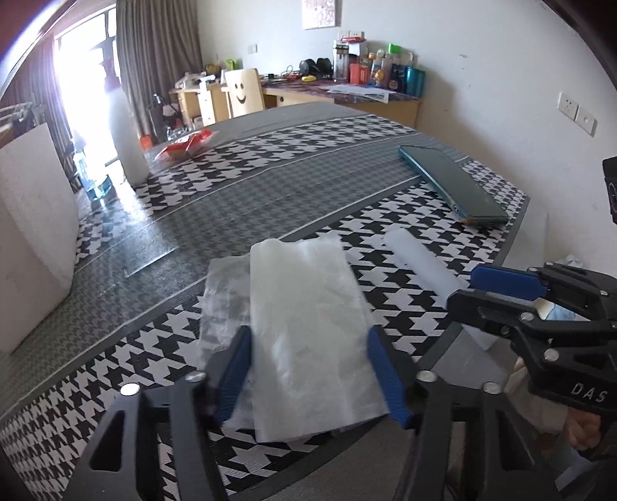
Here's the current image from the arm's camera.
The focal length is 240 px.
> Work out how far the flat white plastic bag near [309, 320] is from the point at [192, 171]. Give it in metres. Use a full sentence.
The real-world distance between the flat white plastic bag near [309, 320] and the point at [192, 171] is approximately 0.253 metres.
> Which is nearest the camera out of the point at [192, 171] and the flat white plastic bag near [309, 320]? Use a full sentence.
Depth-wise, of the point at [192, 171] and the flat white plastic bag near [309, 320], the nearer is the flat white plastic bag near [309, 320].
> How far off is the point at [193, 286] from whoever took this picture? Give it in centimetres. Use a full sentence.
From the viewpoint of this photo, the point at [193, 286] is 14.8 centimetres away.
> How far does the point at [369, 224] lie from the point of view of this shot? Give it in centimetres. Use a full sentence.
In camera coordinates, the point at [369, 224] has a depth of 18.8 centimetres.
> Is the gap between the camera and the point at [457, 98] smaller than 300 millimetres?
No.
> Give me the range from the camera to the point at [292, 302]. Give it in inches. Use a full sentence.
The point at [292, 302] lies at roughly 5.0 inches from the camera.
